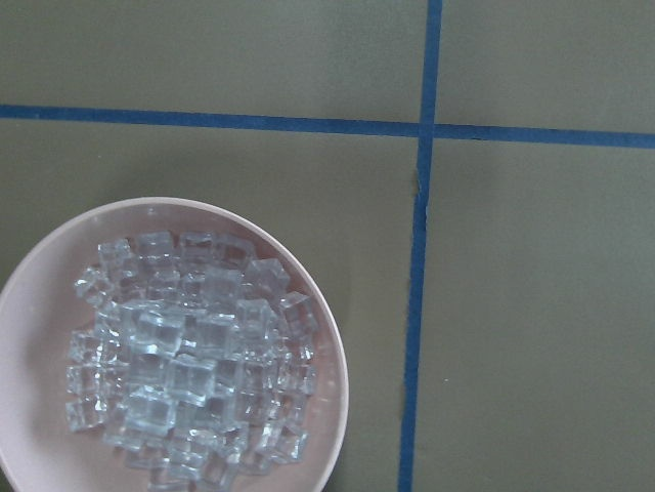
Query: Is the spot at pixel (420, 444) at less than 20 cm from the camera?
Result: No
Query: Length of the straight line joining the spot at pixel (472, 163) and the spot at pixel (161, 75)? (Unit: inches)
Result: 9.3 in
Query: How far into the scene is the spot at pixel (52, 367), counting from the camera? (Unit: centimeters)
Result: 30.5 cm
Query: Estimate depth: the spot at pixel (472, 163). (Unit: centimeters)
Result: 33.7 cm
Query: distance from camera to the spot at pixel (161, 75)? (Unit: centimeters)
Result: 35.2 cm
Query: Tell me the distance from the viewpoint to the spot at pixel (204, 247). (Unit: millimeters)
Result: 306 mm
